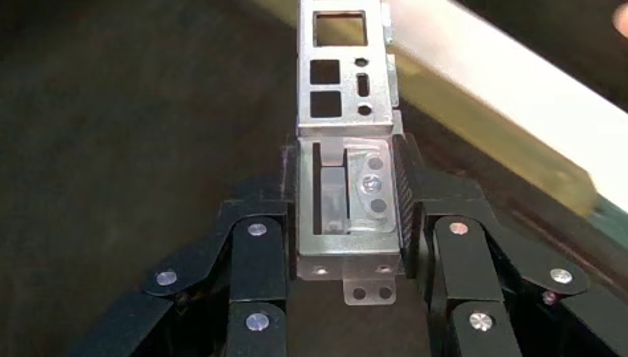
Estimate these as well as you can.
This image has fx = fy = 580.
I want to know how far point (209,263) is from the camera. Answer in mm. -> 113 mm
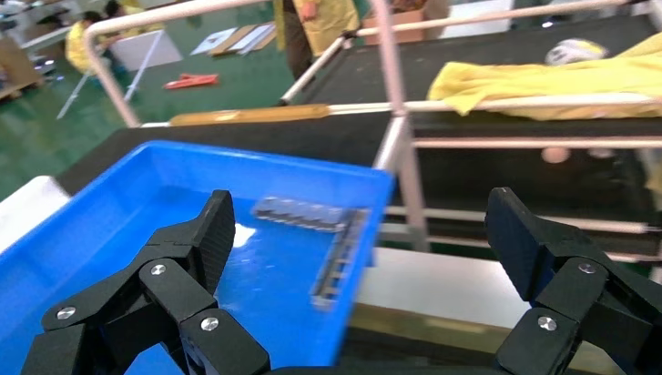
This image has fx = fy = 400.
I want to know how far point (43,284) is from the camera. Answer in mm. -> 442 mm
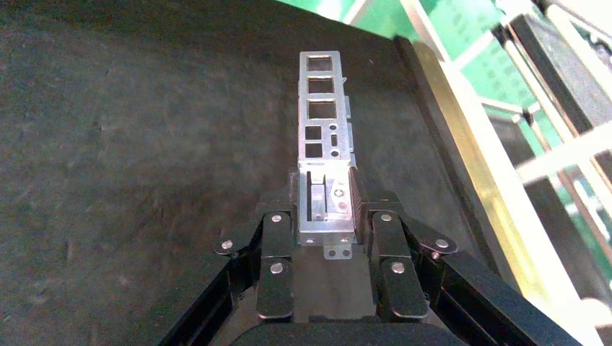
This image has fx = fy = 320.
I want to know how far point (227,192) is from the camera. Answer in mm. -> 213 mm
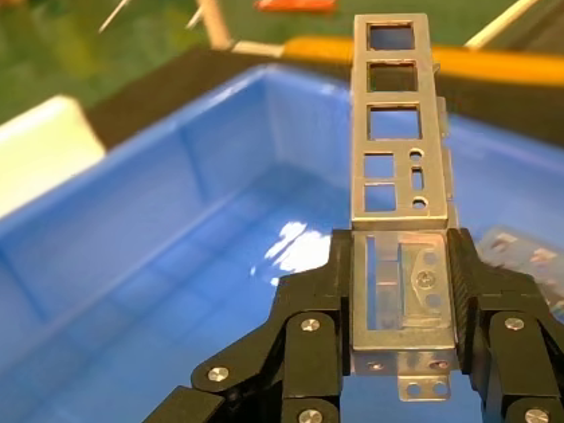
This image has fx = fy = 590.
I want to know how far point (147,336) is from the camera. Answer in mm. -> 332 mm
